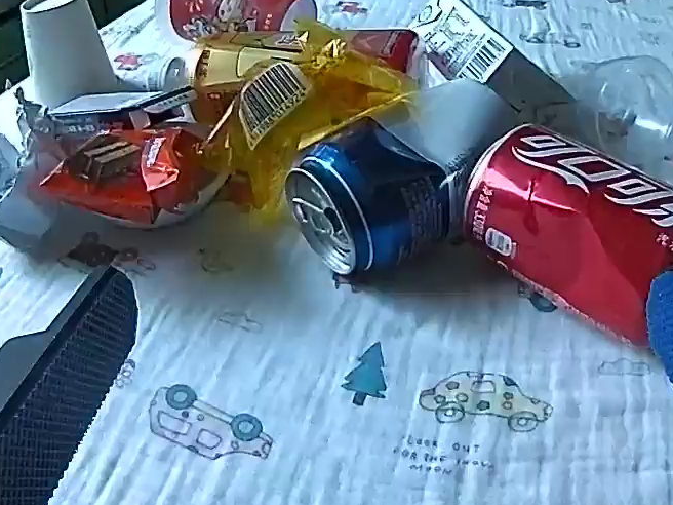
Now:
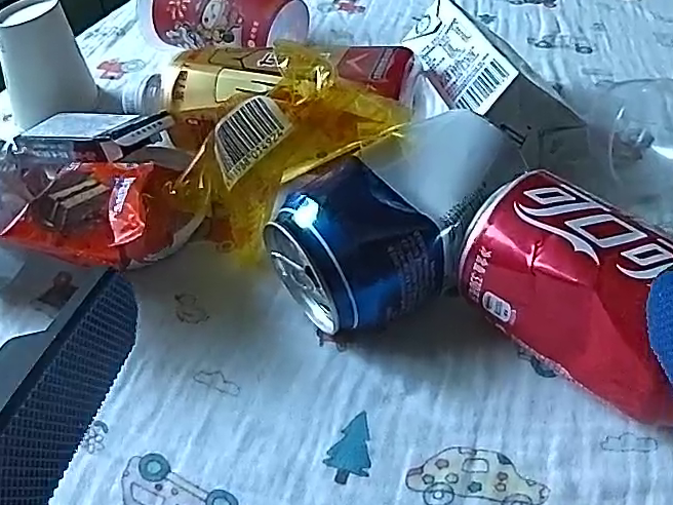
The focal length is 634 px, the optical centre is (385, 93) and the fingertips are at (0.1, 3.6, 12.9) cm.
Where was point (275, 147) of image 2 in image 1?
[296, 108]
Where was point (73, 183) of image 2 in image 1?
[106, 143]
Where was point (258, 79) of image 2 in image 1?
[277, 55]
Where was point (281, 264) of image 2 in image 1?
[302, 210]
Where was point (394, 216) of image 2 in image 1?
[406, 164]
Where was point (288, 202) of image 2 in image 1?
[308, 156]
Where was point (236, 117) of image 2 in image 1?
[261, 80]
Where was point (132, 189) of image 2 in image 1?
[164, 146]
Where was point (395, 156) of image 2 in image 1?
[404, 118]
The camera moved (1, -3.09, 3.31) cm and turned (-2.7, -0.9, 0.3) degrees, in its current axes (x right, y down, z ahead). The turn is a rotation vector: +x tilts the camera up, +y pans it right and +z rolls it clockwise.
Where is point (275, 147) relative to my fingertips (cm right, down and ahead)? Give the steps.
Same point in image 1: (296, 108)
Lens distortion: small
Corrected for the turn = (296, 108) rotated by (2.7, 0.9, -0.3) degrees = (306, 79)
Shift in y = 79 - 147 = -68 px
Pixels from centre = 79 - 93 = -14 px
Depth = (focal length * move down - pixels from centre * move ahead) / shift = (634 * (-3.09) - (-14) * 3.31) / (-68) = (-1959.06 - (-46.34)) / (-68) = -1912.72 / (-68) = 28.1 cm
Right of the camera = (x - centre x) * depth / focal length = (275 - 385) * 28.1 / 634 = -4.9 cm
Down from the camera = (y - centre y) * depth / focal length = (147 - 93) * 28.1 / 634 = 2.4 cm
Offset = (right, down, depth) - fingertips = (-4.9, 2.4, 28.1) - (0.1, 3.6, 12.9) = (-5.0, -1.2, 15.2) cm
Would the fingertips close on that exact spot? no
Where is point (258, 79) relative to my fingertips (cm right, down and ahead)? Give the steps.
Same point in image 1: (277, 55)
Lens distortion: small
Corrected for the turn = (277, 55) rotated by (2.7, 0.9, -0.3) degrees = (287, 26)
Shift in y = 26 - 79 = -53 px
Pixels from centre = 26 - 93 = -67 px
Depth = (focal length * move down - pixels from centre * move ahead) / shift = (634 * (-3.09) - (-67) * 3.31) / (-53) = (-1959.06 - (-221.77)) / (-53) = -1737.29 / (-53) = 32.8 cm
Right of the camera = (x - centre x) * depth / focal length = (258 - 385) * 32.8 / 634 = -6.6 cm
Down from the camera = (y - centre y) * depth / focal length = (79 - 93) * 32.8 / 634 = -0.7 cm
Offset = (right, down, depth) - fingertips = (-6.6, -0.7, 32.8) - (0.1, 3.6, 12.9) = (-6.7, -4.3, 19.9) cm
Would the fingertips close on that exact spot? no
